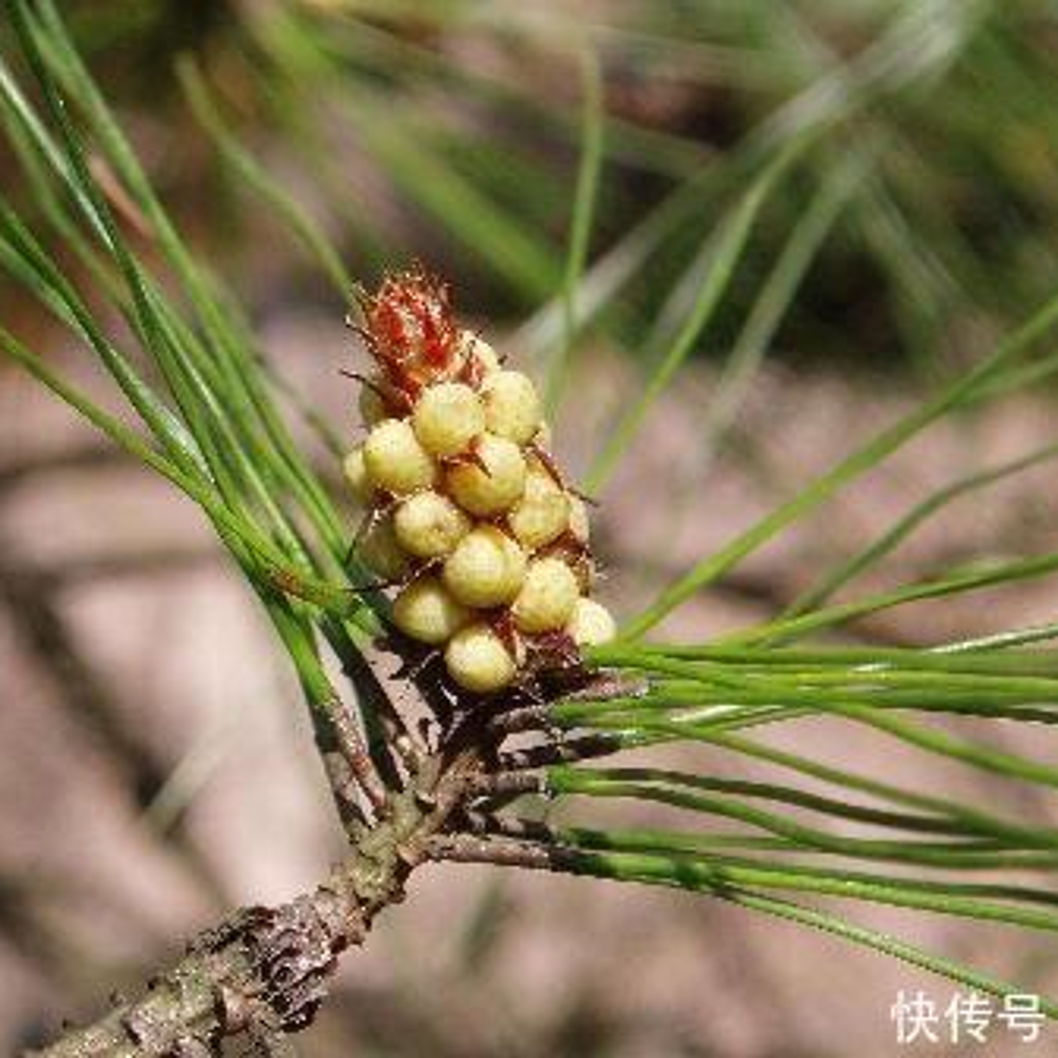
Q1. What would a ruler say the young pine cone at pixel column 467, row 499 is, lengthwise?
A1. around 4 centimetres

